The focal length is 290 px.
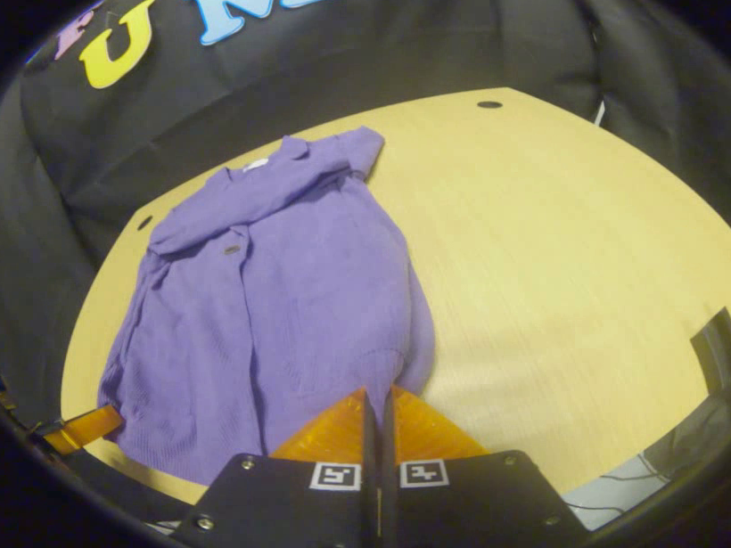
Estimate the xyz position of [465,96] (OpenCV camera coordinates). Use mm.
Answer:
(211, -428, 473)

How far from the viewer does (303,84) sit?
18.19 inches

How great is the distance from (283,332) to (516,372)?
169mm

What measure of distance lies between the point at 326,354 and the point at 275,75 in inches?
23.74

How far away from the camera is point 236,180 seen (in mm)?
428

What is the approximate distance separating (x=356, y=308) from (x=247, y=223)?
0.196 meters

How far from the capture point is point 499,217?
0.239 m

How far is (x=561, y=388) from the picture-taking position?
13.6 centimetres

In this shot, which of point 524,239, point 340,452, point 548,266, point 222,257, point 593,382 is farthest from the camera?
point 222,257

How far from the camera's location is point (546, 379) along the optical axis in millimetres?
143

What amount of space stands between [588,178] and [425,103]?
394mm

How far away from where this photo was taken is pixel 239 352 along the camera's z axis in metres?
0.202

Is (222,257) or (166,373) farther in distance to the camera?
(222,257)

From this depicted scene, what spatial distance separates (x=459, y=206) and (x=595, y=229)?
0.138 metres

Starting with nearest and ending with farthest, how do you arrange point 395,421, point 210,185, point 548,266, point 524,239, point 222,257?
point 395,421 → point 548,266 → point 524,239 → point 222,257 → point 210,185

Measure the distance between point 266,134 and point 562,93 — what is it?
0.706 metres

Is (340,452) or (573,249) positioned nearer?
(340,452)

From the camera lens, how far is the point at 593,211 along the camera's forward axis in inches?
8.24

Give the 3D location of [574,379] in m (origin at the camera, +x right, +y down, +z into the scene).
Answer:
(0.132, 0.079, 0.136)

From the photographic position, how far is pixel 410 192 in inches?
11.61

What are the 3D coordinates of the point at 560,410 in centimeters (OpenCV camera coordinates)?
(11.8, 9.7, 12.7)

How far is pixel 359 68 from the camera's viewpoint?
0.442 m

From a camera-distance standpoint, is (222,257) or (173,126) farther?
(173,126)
